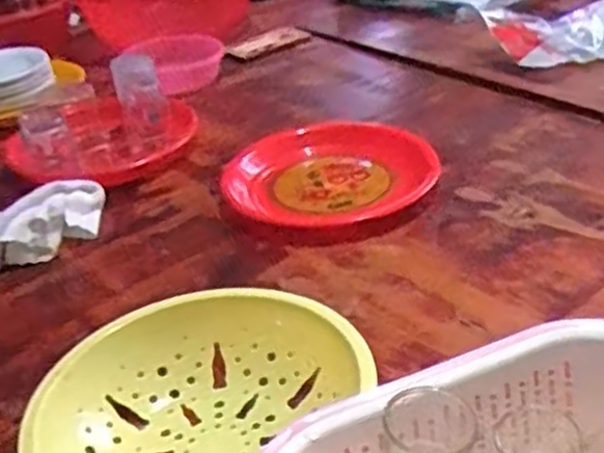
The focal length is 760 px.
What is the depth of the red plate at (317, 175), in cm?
95.3
